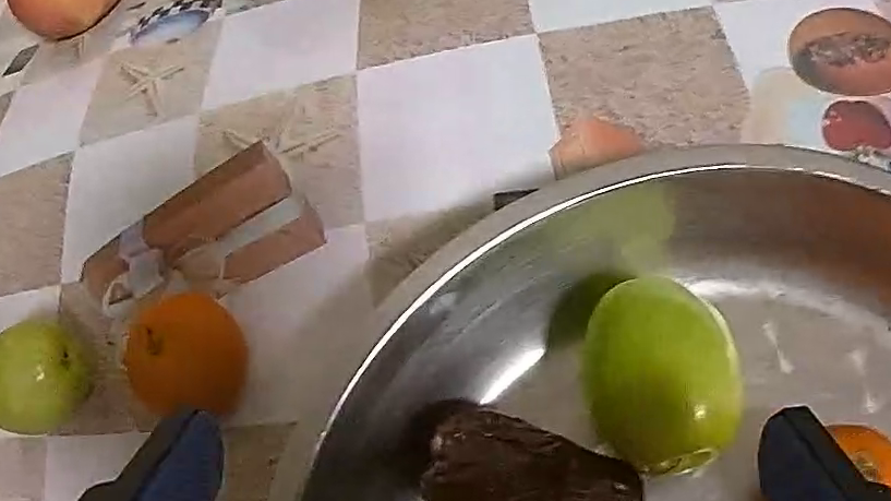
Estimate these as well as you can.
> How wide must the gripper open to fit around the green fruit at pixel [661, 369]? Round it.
4cm
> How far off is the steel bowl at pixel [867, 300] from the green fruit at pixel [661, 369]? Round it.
8cm
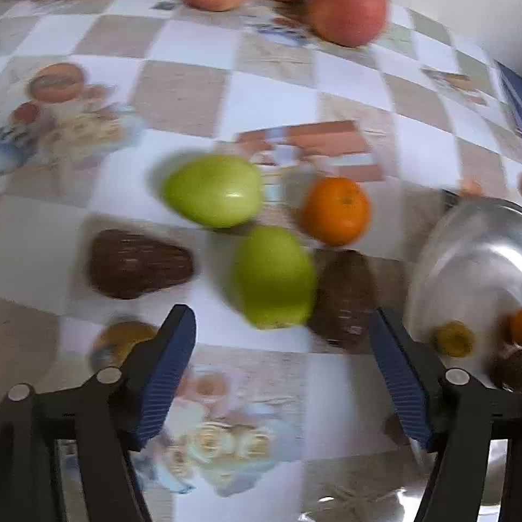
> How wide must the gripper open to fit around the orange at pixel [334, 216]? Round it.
4cm
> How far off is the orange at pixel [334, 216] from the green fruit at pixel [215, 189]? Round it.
6cm
